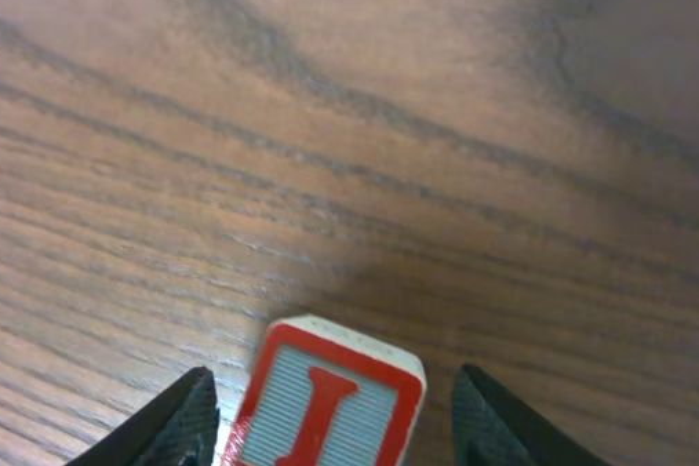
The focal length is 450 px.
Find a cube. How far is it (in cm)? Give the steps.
Pixel: (321, 430)
Edges: (247, 388), (406, 446)
Span in the image = √((406 − 247)² + (446 − 388)²) = 169 px
Real span ≈ 2.9 cm
Depth = focal length × real span ÷ span in the image = 450 × 2.9 ÷ 169 = 7.7 cm
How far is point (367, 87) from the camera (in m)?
0.118
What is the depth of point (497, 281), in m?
0.105
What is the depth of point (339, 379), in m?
0.077
